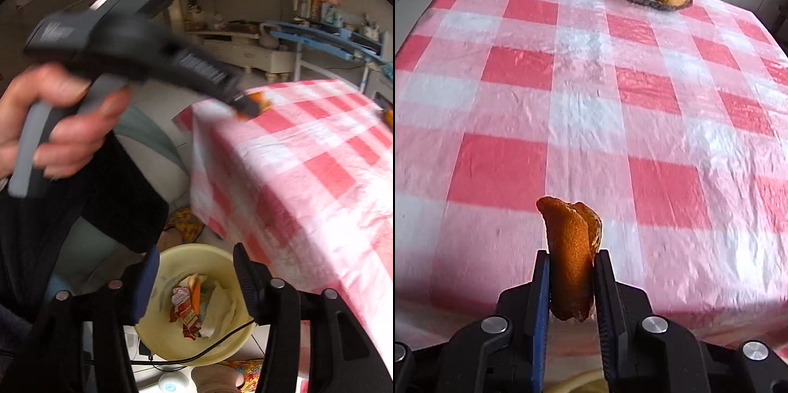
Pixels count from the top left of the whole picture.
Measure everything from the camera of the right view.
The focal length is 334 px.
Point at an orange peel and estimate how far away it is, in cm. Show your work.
Position in the image: (570, 259)
Edges: (567, 202), (583, 319)
Size in the image = sqrt((583 - 567)^2 + (319 - 202)^2) = 118 px
Actual size: about 4.5 cm
Depth = focal length * actual size / size in the image = 334 * 4.5 / 118 = 12.7 cm
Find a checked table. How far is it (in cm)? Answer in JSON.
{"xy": [624, 107], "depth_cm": 26.5}
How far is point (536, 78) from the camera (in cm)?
26.3
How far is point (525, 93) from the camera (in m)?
0.250
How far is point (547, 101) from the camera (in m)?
0.250
